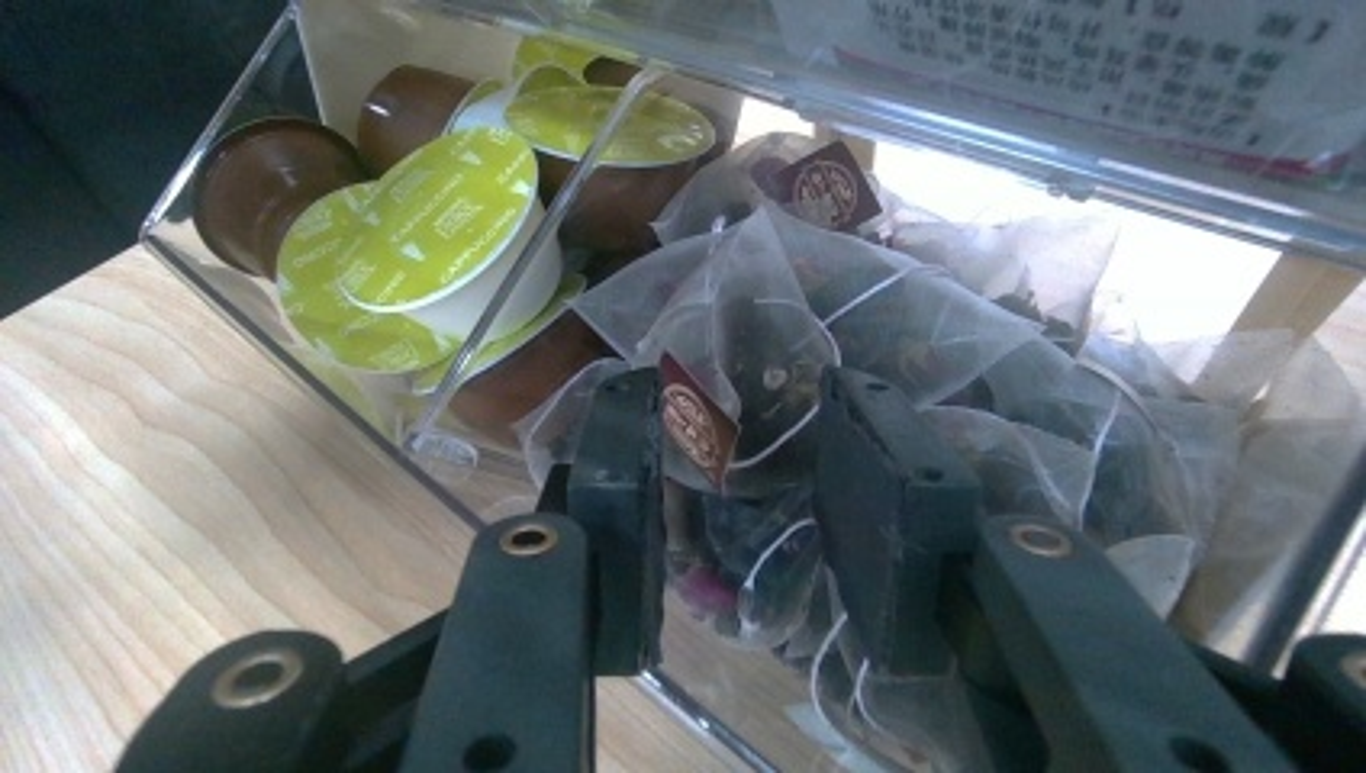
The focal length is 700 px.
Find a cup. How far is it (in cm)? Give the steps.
Location: (281, 159)
Opposite edges: (209, 248), (323, 126)
Size in the image = sqrt((323 - 209)**2 + (248 - 126)**2) = 167 px
Actual size ~ 4.8 cm
Depth = focal length * actual size / size in the image = 700 * 4.8 / 167 = 20.1 cm
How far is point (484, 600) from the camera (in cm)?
6.3
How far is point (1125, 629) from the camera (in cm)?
5.4
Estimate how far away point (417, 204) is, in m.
0.161
